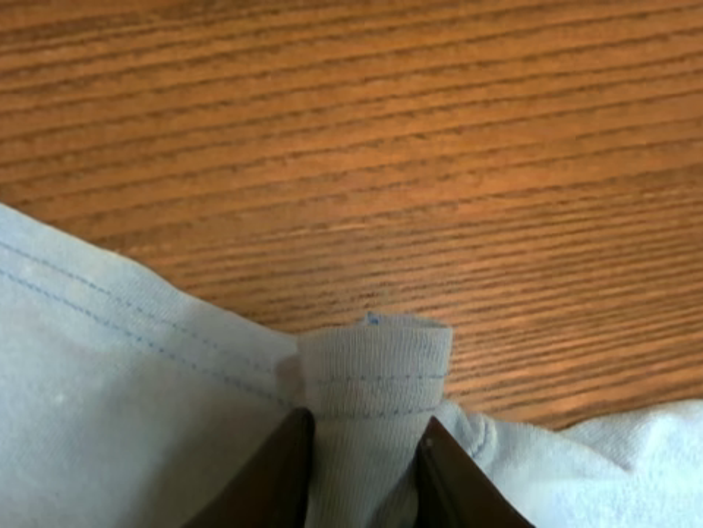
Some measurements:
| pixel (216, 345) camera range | 11.2 cm |
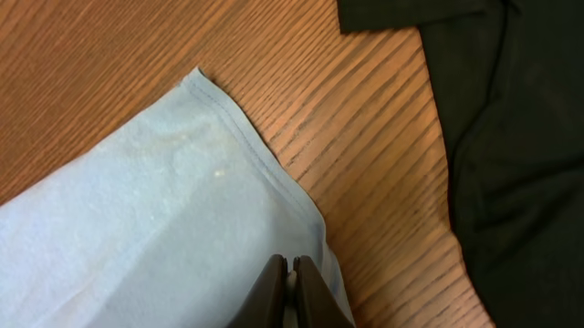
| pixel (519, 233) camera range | 18.0 cm |
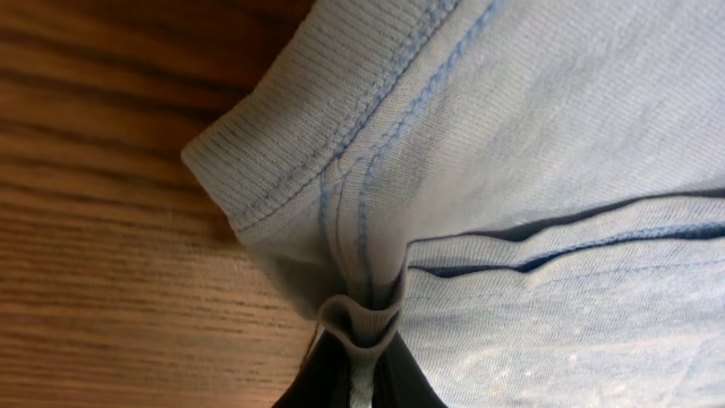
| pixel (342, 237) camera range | 8.1 cm |
